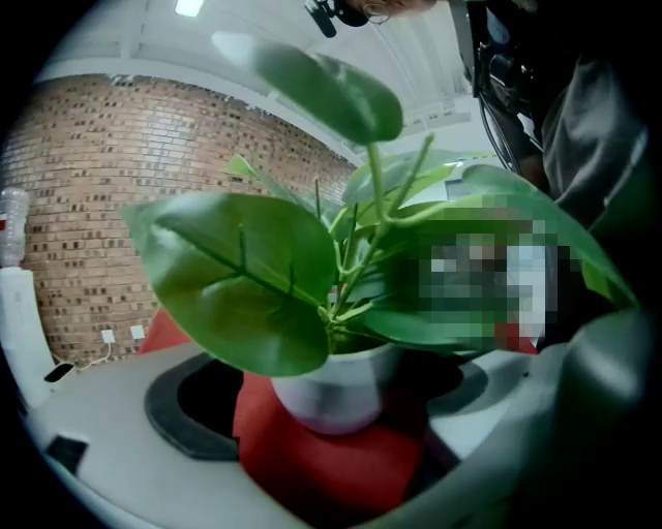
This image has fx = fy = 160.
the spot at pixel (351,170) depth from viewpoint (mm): 2795
